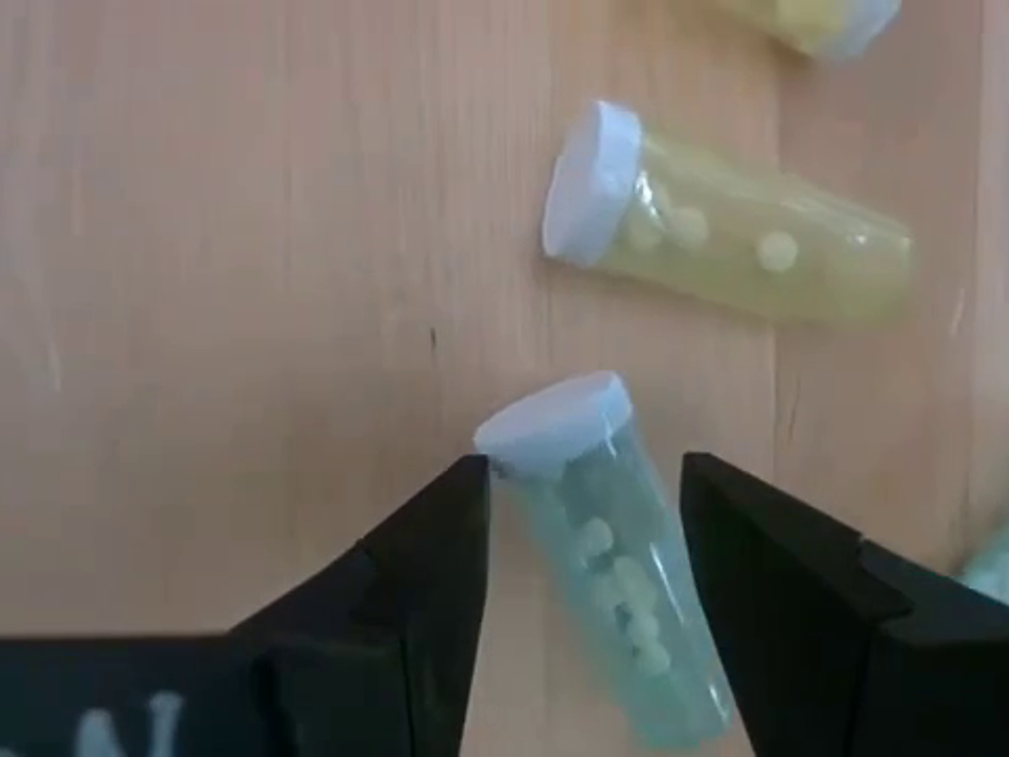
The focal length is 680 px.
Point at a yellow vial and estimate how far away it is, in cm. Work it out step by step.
Location: (673, 219)
Opposite edges: (710, 299), (750, 169)
Apparent span = √((750 − 710)² + (299 − 169)²) = 136 px
True span ≈ 2.3 cm
Distance from the camera = focal length × true span ÷ apparent span = 680 × 2.3 ÷ 136 = 11.5 cm
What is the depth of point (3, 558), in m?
0.107
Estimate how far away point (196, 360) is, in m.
0.112
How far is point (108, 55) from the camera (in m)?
0.108
